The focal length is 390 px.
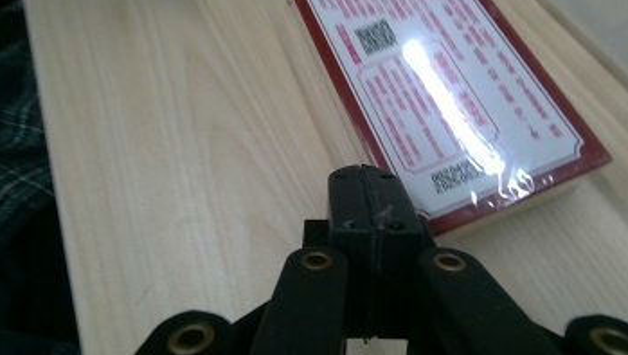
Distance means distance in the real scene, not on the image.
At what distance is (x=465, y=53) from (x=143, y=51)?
0.138 m

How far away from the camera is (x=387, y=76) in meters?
0.122

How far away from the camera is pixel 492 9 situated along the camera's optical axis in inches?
4.84

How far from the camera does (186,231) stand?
0.143 m

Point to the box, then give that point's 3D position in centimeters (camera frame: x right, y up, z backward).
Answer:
[441,78], at (3.9, 3.0, -11.8)

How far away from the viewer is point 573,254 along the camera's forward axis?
0.118 metres

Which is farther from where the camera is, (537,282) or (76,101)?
(76,101)

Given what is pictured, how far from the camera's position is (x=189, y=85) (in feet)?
0.543

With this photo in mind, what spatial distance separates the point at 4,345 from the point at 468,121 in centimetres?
22.1

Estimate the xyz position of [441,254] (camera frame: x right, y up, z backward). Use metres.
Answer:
(0.024, -0.014, -0.073)

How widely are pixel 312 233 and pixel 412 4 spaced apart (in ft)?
0.293

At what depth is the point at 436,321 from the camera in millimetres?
64

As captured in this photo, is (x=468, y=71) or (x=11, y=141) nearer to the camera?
(x=468, y=71)

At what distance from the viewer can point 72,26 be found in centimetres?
19.0

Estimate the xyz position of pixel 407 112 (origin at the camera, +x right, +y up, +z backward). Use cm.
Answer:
(2.8, 2.0, -11.6)

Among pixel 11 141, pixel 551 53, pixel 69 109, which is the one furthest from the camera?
pixel 11 141

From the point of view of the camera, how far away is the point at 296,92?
0.155 meters

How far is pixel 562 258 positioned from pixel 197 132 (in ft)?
0.446
